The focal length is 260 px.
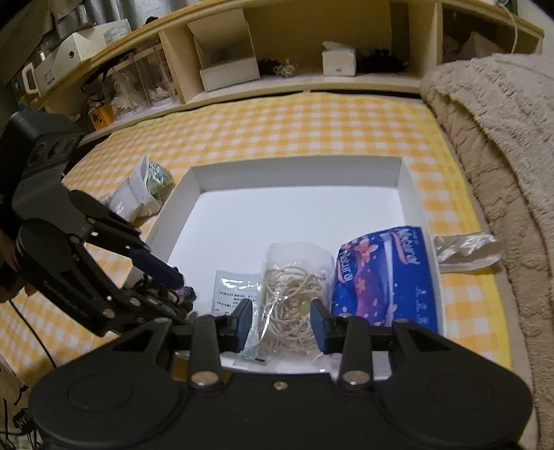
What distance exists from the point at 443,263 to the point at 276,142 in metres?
0.34

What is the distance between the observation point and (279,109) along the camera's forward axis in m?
0.53

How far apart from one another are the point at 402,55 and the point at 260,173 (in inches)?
27.55

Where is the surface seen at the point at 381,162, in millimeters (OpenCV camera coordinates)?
(131, -104, 315)

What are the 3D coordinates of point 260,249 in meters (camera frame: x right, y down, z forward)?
(-0.026, 0.011, 0.306)

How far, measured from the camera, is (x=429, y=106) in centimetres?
44.8

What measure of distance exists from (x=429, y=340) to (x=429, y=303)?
12.9 cm

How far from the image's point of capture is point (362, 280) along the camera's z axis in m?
0.21

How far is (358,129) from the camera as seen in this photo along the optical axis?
0.43 m

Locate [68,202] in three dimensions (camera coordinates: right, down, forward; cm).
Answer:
(-18.7, -3.3, 16.5)

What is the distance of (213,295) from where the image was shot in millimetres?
278

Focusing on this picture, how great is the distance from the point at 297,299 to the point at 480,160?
33.1cm

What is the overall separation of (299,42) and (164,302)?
0.82 metres

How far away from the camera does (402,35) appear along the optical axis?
21.71 inches

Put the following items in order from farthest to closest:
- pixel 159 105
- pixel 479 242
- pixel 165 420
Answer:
pixel 159 105 > pixel 479 242 > pixel 165 420

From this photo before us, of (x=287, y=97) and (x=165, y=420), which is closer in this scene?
(x=165, y=420)

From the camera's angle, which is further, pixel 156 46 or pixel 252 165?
pixel 156 46

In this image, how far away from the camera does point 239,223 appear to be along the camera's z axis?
339 mm

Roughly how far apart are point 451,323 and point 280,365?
175 mm

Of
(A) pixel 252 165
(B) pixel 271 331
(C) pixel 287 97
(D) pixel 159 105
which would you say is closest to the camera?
(B) pixel 271 331

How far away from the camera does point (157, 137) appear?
568 millimetres

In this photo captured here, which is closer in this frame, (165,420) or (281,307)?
(165,420)

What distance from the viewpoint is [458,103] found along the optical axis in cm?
31.2
